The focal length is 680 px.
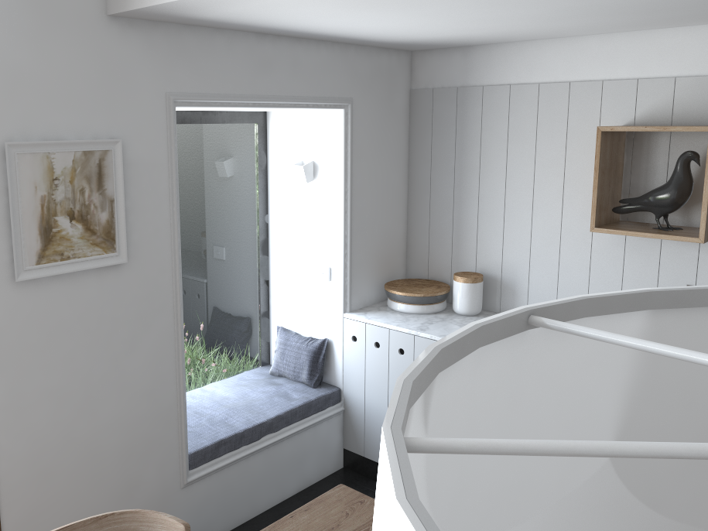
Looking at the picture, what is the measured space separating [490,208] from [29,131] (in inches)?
91.4

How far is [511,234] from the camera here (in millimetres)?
3612

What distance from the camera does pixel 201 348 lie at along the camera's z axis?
3724 mm

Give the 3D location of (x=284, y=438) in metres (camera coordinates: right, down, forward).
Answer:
(-0.35, 0.87, 3.45)

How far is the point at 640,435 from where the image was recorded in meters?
0.41

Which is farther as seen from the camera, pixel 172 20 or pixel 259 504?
pixel 259 504

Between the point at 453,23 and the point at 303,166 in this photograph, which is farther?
the point at 303,166

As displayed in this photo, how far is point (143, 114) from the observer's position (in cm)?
257

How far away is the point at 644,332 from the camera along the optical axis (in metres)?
0.39

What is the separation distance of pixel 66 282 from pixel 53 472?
0.71 m

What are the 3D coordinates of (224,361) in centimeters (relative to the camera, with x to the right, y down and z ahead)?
(-74, 54, 387)

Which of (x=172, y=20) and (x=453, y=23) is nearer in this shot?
(x=172, y=20)

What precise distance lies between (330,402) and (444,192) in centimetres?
131

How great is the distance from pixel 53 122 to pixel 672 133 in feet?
8.33

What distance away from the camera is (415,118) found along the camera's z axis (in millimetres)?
3873

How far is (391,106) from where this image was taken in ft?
12.3

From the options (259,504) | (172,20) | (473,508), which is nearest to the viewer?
(473,508)

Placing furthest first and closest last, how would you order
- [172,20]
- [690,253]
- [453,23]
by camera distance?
1. [690,253]
2. [453,23]
3. [172,20]

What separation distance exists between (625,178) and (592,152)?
0.19 meters

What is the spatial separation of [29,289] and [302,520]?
127 cm

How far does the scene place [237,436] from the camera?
10.6ft

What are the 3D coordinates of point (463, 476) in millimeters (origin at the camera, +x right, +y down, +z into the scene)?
(53, 102, 339)

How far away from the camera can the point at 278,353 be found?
3.89 m
